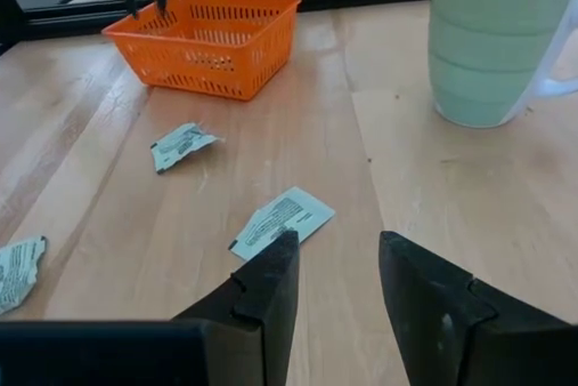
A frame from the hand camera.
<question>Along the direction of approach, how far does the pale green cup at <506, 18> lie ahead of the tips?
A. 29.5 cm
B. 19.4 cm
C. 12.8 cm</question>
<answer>C</answer>
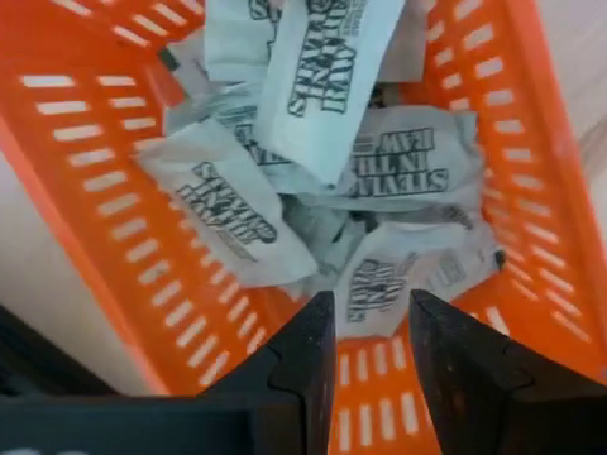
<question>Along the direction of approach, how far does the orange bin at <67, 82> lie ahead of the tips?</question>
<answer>1.8 cm</answer>
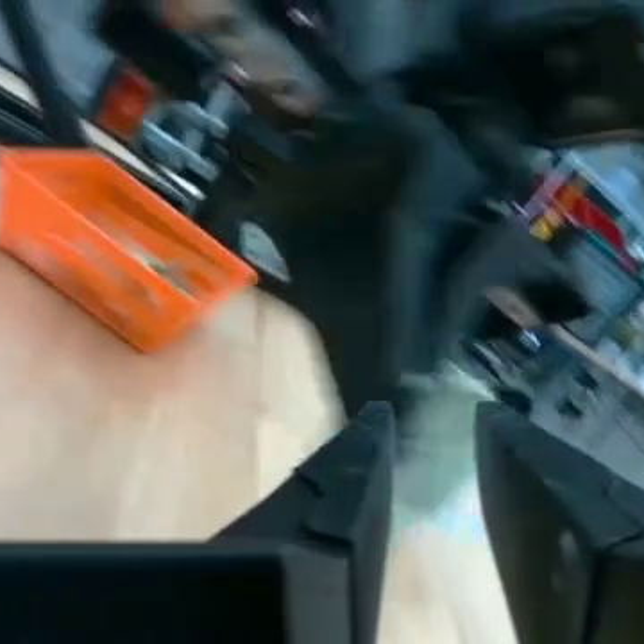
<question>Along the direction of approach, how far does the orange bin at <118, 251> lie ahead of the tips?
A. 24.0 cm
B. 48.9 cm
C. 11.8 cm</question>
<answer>A</answer>
